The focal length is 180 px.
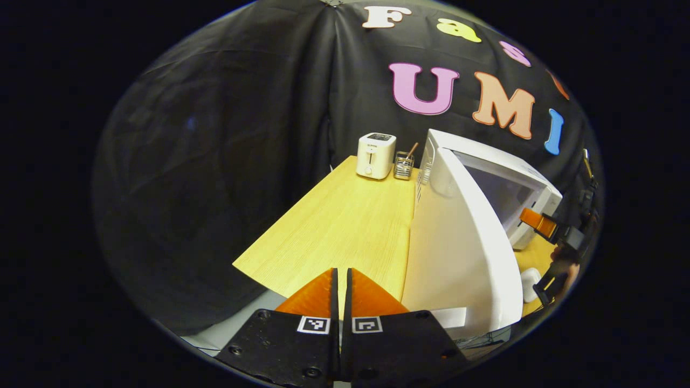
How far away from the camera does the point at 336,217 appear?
439mm

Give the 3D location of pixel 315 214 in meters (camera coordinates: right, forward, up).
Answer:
(-0.077, 0.444, -0.050)

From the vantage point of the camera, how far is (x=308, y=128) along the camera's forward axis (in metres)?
0.751

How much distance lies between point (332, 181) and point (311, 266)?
37.9 centimetres

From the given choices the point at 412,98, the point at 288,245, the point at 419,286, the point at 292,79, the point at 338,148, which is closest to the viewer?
the point at 419,286

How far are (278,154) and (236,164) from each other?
183 mm

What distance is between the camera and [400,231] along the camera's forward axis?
0.405 m

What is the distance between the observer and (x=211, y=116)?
0.305 m

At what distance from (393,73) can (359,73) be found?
6.65 inches

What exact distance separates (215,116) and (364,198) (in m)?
0.526

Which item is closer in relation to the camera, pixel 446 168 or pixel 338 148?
pixel 446 168

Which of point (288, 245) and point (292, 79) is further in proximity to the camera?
point (292, 79)

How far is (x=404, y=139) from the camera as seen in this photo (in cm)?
77.3

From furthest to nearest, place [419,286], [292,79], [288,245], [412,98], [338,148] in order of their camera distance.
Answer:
1. [338,148]
2. [412,98]
3. [292,79]
4. [288,245]
5. [419,286]

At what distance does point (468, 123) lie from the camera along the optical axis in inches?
21.60

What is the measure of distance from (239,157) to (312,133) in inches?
17.50

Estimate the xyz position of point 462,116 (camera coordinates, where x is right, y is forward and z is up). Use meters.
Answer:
(0.517, 0.550, 0.406)

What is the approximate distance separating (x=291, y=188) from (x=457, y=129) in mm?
830

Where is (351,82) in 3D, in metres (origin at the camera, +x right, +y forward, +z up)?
(0.033, 0.686, 0.661)

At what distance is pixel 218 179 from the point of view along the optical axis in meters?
0.389

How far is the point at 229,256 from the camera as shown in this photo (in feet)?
1.548

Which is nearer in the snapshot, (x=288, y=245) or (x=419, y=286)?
(x=419, y=286)

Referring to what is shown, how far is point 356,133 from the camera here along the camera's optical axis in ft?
2.759
